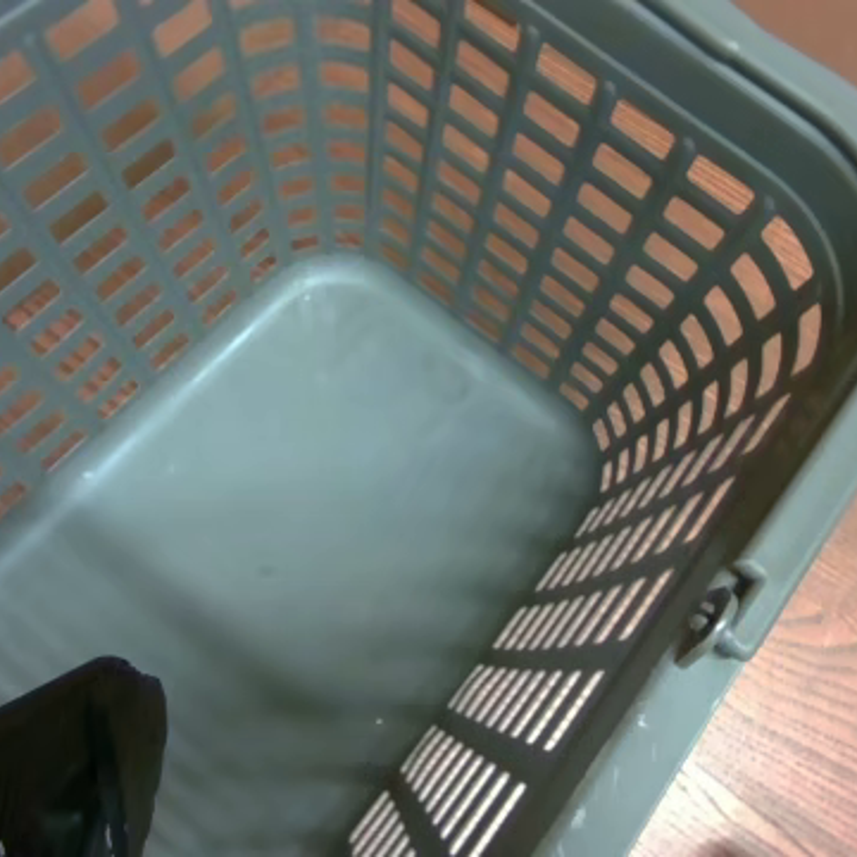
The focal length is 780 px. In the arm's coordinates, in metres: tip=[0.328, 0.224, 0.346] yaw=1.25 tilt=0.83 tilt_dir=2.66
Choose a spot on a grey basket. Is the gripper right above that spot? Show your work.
Grey basket: at (144, 217)
Going straight down, the gripper lands at: (403, 716)
Error right in the image ≈ -0.132 m
Error up in the image ≈ 0.205 m
Image right, in the arm's axes = (cos(yaw), sin(yaw)) = (cos(1.25), sin(1.25)) = (0.315, 0.949)
Image up, in the arm's axes = (-sin(yaw), cos(yaw)) = (-0.949, 0.315)
Move = error right · image right + error up · image up = -0.132 · (0.315, 0.949) + 0.205 · (-0.949, 0.315) = (-0.236, -0.061) m
Target = tip + move = (0.328, 0.224) + (-0.236, -0.061) = (0.092, 0.163) m
Length of the move = √((-0.236)² + (-0.061)²) = 0.244 m
Lined up (within 0.02 m)? 0.244 ≥ 0.02, so no
